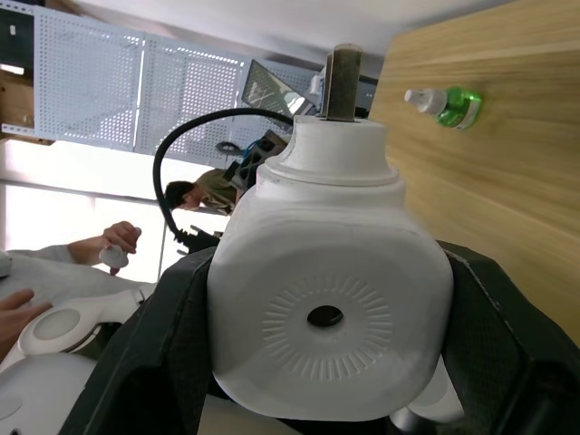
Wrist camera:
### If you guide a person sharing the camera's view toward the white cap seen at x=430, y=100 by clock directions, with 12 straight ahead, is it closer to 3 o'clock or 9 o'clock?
3 o'clock

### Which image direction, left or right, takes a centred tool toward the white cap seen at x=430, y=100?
right

